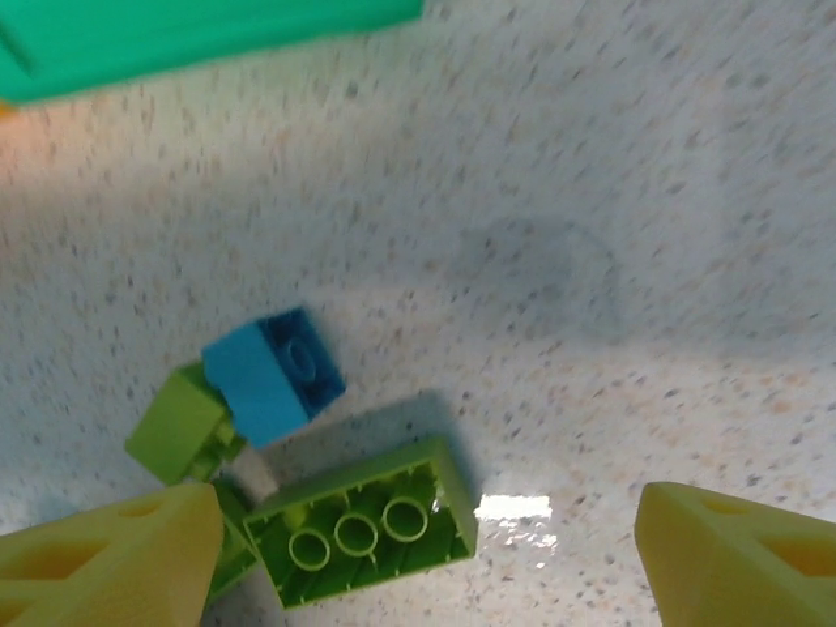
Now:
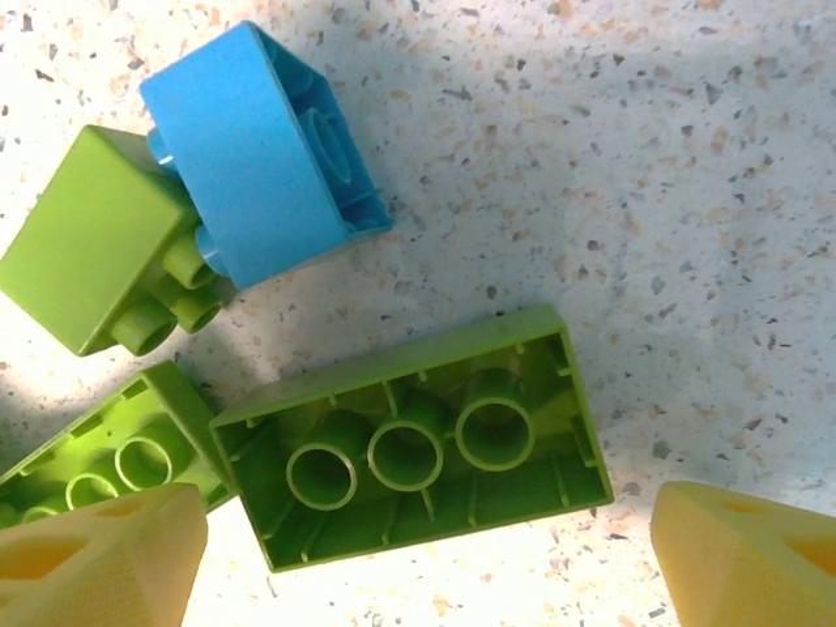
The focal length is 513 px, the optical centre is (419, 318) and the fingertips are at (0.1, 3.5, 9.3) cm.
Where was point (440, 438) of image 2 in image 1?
[376, 522]
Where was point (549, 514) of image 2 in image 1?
[439, 565]
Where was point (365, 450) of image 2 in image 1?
[333, 532]
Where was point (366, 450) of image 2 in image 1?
[333, 532]
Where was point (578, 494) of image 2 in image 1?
[455, 552]
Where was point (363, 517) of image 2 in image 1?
[335, 574]
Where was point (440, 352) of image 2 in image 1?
[370, 472]
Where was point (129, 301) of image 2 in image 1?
[198, 454]
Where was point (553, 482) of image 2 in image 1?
[442, 546]
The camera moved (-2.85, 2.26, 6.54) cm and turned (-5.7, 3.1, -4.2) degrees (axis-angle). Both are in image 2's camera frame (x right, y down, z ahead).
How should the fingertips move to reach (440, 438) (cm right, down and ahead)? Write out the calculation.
In image 1: (376, 522)
Lens distortion: small
Without the rotation = (376, 522) rotated by (5.7, -3.1, 4.2) degrees = (337, 462)
Parallax in x = 337 - 440 = -103 px
Pixels from centre = 337 - 419 = -82 px
Depth = (focal length × move right - pixels from centre × move ahead) / parallax = (513 × (-2.85) - (-82) × 6.54) / (-103) = (-1462.05 - (-536.28)) / (-103) = -925.77 / (-103) = 9.0 cm
Right of the camera = (x - centre x) × depth / focal length = (440 - 419) × 9.0 / 513 = 0.4 cm
Down from the camera = (y - centre y) × depth / focal length = (438 - 318) × 9.0 / 513 = 2.1 cm
Offset = (right, down, depth) - fingertips = (0.4, 2.1, 9.0) - (0.1, 3.5, 9.3) = (0.3, -1.4, -0.3) cm
Is that point where the fingertips would close? maybe
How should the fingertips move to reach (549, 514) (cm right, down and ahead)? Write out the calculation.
In image 1: (439, 565)
Lens distortion: small
Without the rotation = (439, 565) rotated by (5.7, -3.1, 4.2) degrees = (395, 505)
Parallax in x = 395 - 549 = -154 px
Pixels from centre = 395 - 419 = -24 px
Depth = (focal length × move right - pixels from centre × move ahead) / parallax = (513 × (-2.85) - (-24) × 6.54) / (-154) = (-1462.05 - (-156.96)) / (-154) = -1305.09 / (-154) = 8.5 cm
Right of the camera = (x - centre x) × depth / focal length = (549 - 419) × 8.5 / 513 = 2.2 cm
Down from the camera = (y - centre y) × depth / focal length = (514 - 318) × 8.5 / 513 = 3.2 cm
Offset = (right, down, depth) - fingertips = (2.2, 3.2, 8.5) - (0.1, 3.5, 9.3) = (2.1, -0.3, -0.8) cm
Is that point where the fingertips would close? maybe
